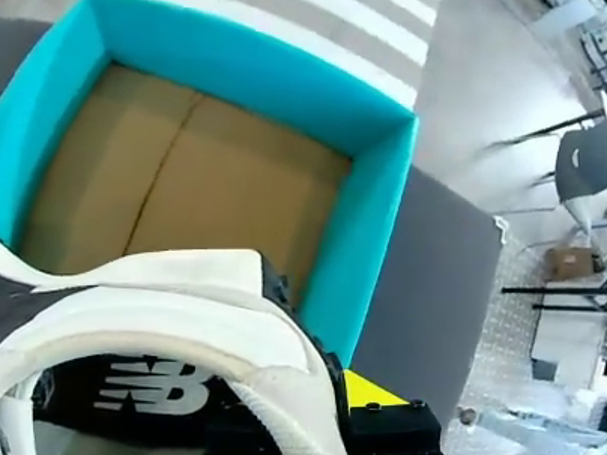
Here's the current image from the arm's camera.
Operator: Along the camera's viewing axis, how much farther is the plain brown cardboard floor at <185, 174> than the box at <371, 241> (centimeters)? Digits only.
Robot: 7.7
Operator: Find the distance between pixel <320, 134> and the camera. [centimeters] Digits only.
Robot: 37.2
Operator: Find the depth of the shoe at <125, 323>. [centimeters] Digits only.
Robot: 6.4
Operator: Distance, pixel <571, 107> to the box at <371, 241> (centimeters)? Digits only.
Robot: 351.0
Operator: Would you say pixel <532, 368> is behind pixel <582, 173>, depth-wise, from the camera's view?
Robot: yes
